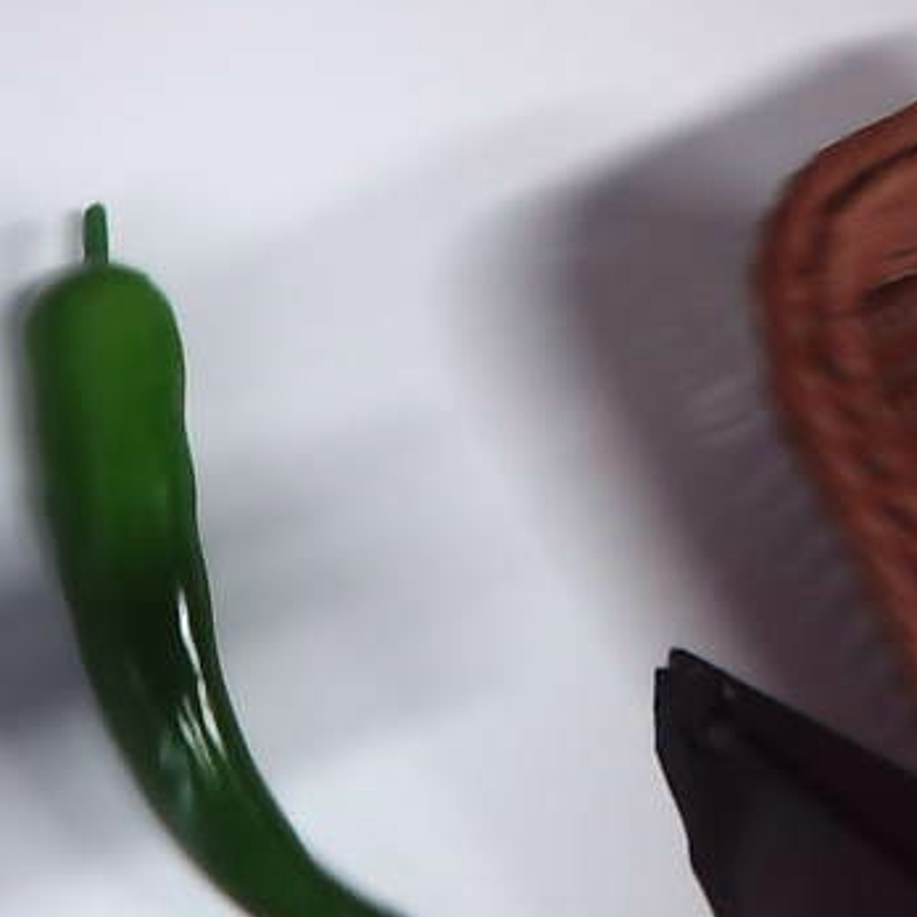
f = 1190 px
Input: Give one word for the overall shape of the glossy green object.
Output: Curved
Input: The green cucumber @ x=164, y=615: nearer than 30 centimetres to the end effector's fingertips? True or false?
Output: true
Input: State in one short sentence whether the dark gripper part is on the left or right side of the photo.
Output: The dark gripper part is on the right side.
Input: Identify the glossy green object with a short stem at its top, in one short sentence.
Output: It looks like a green chili pepper.
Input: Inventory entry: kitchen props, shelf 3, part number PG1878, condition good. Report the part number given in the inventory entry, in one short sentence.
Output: The part number is PG1878.
